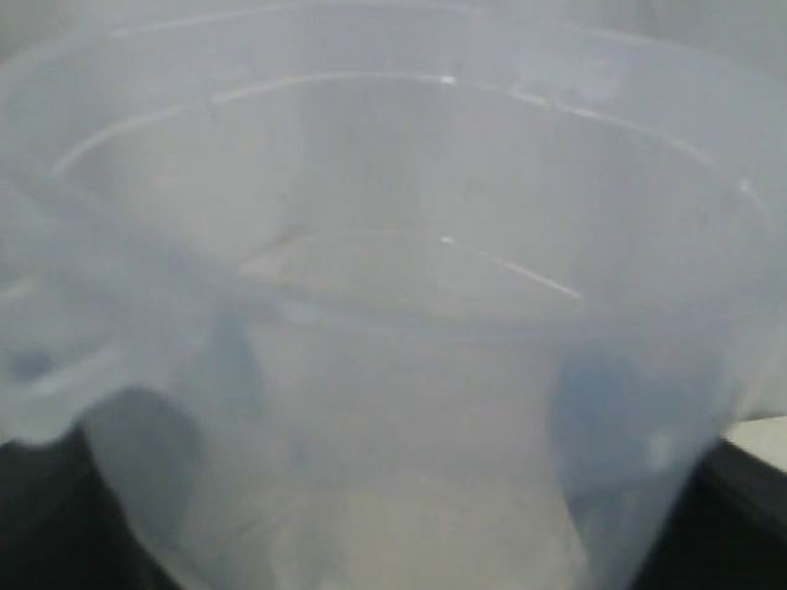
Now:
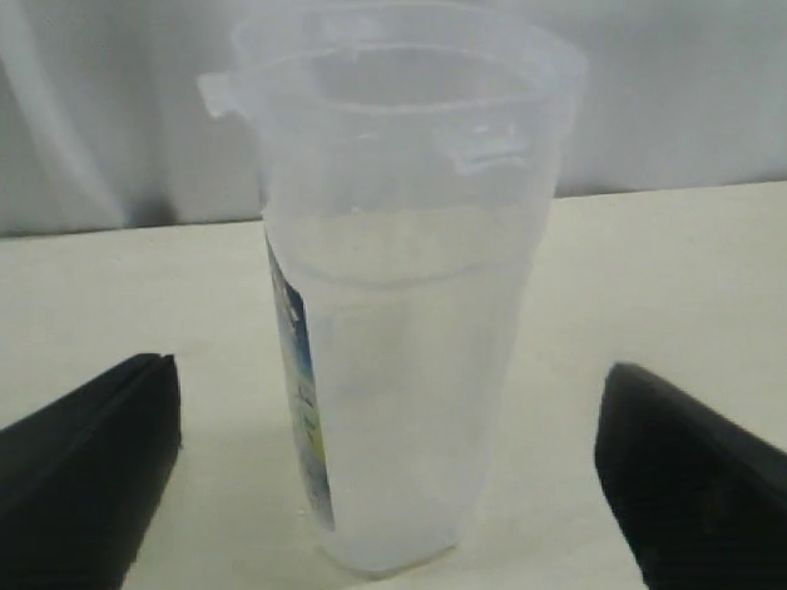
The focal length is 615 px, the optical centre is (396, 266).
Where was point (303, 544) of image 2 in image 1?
out of view
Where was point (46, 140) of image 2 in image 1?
out of view
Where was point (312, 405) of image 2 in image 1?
out of view
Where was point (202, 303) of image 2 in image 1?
out of view
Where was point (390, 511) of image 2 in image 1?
out of view
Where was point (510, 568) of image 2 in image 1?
out of view
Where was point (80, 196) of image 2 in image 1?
out of view
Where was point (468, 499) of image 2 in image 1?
out of view
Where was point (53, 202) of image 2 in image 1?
out of view
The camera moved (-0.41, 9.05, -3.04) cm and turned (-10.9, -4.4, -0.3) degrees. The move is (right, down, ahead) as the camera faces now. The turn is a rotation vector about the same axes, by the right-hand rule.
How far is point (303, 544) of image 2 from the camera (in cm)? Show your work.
Match in image 1: out of view, so can't triangulate
Estimated depth ≈ 22.4 cm
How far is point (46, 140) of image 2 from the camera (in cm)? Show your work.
Match in image 1: out of view, so can't triangulate
Estimated depth ≈ 34.3 cm
